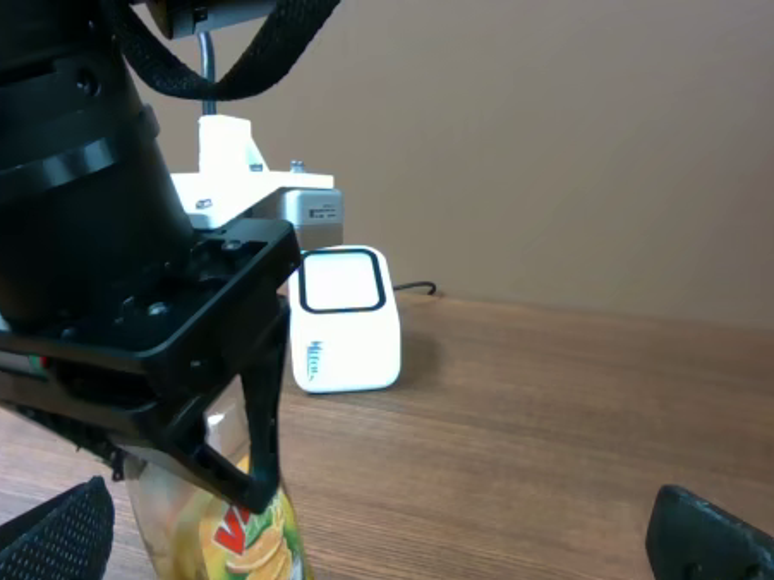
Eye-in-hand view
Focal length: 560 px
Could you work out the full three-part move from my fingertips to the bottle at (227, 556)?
58 mm left, 102 mm down and 79 mm forward.
